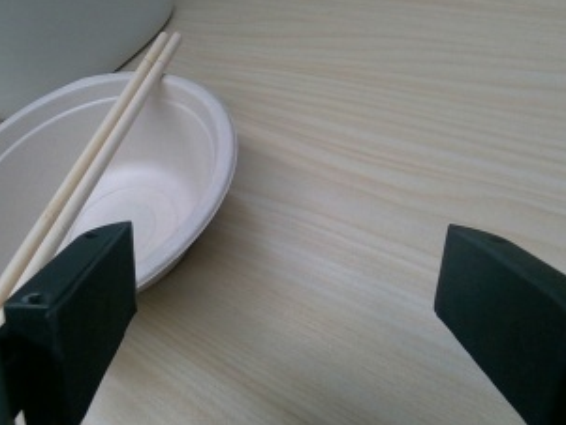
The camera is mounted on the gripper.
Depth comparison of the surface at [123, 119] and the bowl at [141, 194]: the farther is the bowl at [141, 194].
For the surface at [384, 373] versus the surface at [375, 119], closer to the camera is the surface at [384, 373].
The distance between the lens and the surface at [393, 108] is 22 centimetres.
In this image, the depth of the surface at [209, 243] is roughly 19 centimetres.
